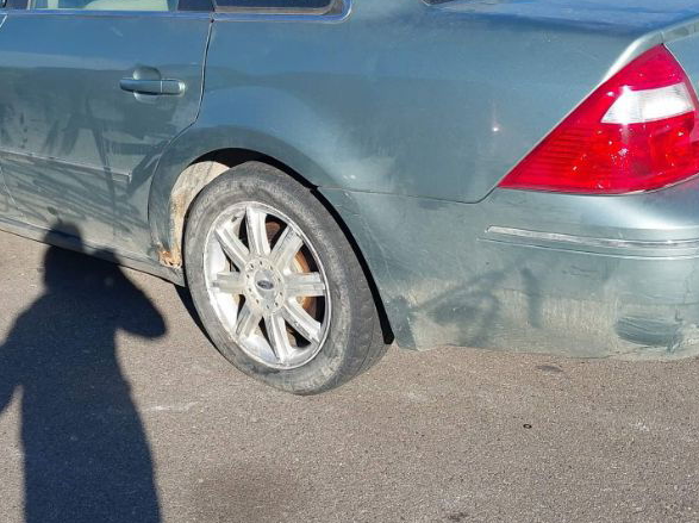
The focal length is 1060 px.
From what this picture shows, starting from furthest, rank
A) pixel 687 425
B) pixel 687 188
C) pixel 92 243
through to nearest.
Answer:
pixel 92 243
pixel 687 425
pixel 687 188

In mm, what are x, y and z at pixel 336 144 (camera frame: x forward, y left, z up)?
(3042, 38, 335)

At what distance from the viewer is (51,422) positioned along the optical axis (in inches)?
131

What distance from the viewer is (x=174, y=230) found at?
3647 mm

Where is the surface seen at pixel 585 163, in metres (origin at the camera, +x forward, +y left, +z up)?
(2.68, -0.58, 0.24)

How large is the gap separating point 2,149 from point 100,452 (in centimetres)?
151

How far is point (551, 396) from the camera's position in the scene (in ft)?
11.4

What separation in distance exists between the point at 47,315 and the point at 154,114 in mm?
1117

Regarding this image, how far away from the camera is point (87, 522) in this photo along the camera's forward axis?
2.80m

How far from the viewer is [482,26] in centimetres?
284

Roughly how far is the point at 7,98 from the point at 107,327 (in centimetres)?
96

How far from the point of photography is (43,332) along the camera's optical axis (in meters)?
3.99

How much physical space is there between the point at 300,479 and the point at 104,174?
4.54 ft

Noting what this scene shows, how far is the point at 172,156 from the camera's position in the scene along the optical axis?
11.4 feet

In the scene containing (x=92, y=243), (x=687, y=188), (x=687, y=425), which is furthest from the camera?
(x=92, y=243)

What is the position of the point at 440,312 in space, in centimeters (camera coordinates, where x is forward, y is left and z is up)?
(304, -25, -14)

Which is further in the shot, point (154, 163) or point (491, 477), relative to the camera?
point (154, 163)

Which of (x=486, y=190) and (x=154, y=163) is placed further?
(x=154, y=163)

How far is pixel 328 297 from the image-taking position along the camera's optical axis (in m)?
3.27

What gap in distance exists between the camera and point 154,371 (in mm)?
3669

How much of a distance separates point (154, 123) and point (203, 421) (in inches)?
39.0

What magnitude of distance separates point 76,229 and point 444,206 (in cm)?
172

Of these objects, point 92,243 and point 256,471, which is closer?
point 256,471
